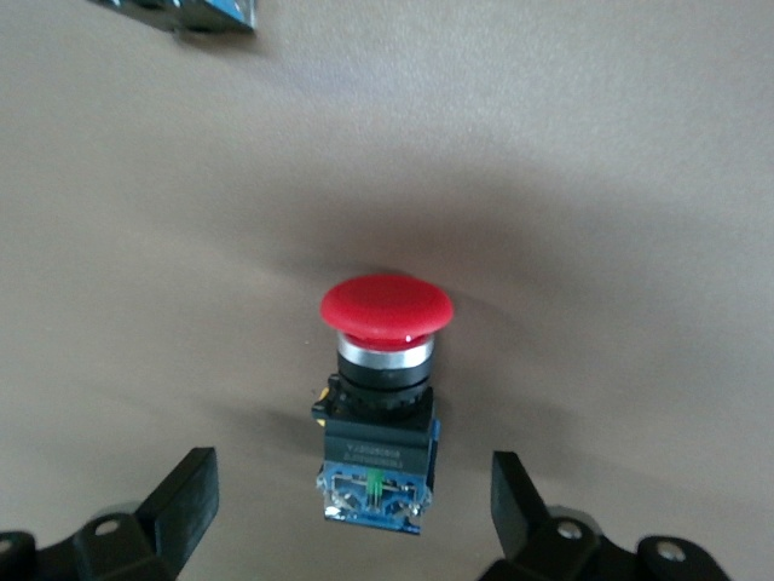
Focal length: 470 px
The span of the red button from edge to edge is 0.038 m.
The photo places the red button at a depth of 0.130 m.
